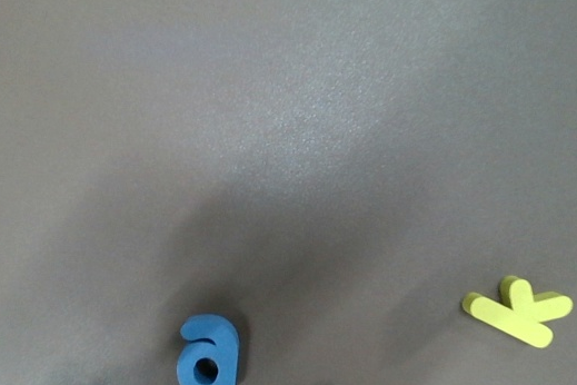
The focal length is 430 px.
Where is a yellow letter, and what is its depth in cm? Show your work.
Position in the image: (518, 307)
Edges: (504, 331), (528, 281)
Apparent size = sqrt((528 - 504)^2 + (331 - 281)^2) = 55 px
Actual size: about 2.1 cm
Depth = focal length * actual size / apparent size = 430 * 2.1 / 55 = 16.4 cm
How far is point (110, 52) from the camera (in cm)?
16.2
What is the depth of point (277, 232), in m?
0.168
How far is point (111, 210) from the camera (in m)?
0.170
